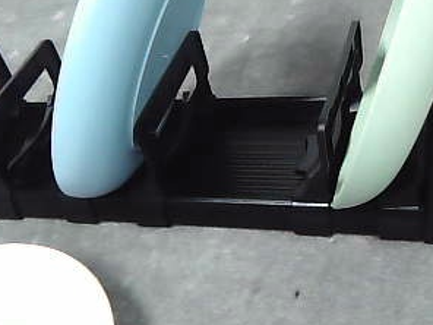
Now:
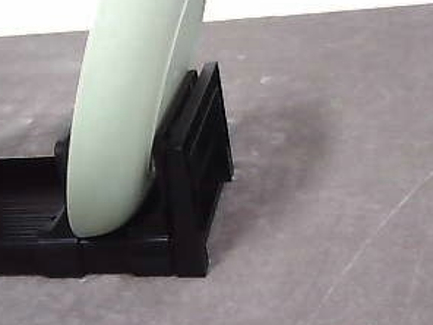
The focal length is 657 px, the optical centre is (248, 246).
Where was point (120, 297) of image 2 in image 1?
[371, 263]
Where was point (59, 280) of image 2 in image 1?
[308, 238]
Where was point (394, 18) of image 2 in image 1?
out of view
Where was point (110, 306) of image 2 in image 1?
[362, 272]
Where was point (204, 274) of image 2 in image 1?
out of view
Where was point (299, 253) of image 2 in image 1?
out of view
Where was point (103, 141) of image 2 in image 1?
[384, 147]
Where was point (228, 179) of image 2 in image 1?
out of view
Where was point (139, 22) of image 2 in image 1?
out of view
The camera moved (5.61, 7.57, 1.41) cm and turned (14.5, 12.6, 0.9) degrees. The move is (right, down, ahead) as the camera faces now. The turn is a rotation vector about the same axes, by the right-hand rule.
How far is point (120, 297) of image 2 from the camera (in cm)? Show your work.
Match in image 1: (371, 263)
Lens distortion: small
Corrected for the turn = (371, 263) rotated by (-14.5, -12.6, -0.9) degrees = (228, 432)
Disparity in y = 432 - 297 = 135 px
Pixels from centre = 432 - 246 = 186 px
Depth = (focal length * move down - pixels from centre * move ahead) / disparity = (657 * 7.57 - 186 * 1.41) / 135 = (4973.49 - 262.26) / 135 = 4711.23 / 135 = 34.9 cm
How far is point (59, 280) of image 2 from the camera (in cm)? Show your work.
Match in image 1: (308, 238)
Lens distortion: small
Corrected for the turn = (308, 238) rotated by (-14.5, -12.6, -0.9) degrees = (163, 409)
Disparity in y = 409 - 280 = 129 px
Pixels from centre = 409 - 246 = 163 px
Depth = (focal length * move down - pixels from centre * move ahead) / disparity = (657 * 7.57 - 163 * 1.41) / 129 = (4973.49 - 229.83) / 129 = 4743.66 / 129 = 36.8 cm
